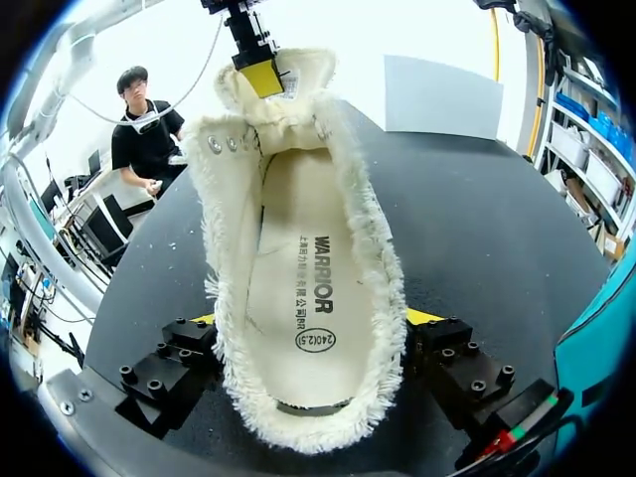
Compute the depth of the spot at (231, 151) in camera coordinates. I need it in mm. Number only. 103
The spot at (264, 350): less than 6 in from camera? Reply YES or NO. YES
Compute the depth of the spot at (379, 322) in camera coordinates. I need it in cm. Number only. 7.7
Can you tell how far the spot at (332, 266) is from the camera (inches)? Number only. 4.4
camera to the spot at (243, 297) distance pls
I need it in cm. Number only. 9.4
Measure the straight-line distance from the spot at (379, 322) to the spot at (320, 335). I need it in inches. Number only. 1.1
